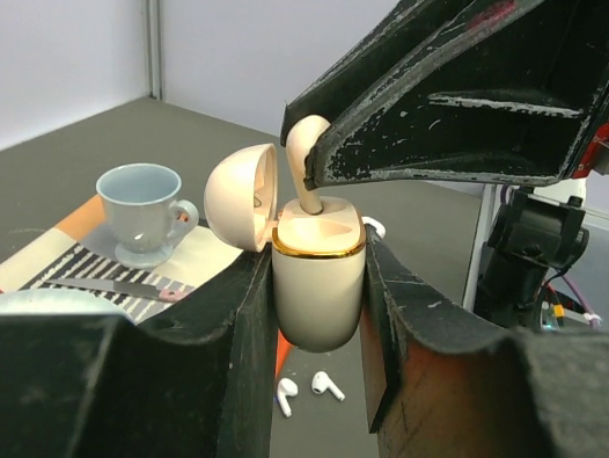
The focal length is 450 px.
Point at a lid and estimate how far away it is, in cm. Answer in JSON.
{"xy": [242, 184], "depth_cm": 10.0}
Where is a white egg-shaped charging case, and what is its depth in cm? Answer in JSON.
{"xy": [316, 237], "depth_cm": 10.7}
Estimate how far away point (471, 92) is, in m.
0.127
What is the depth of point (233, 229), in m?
0.102
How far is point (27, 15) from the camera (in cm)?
69.7
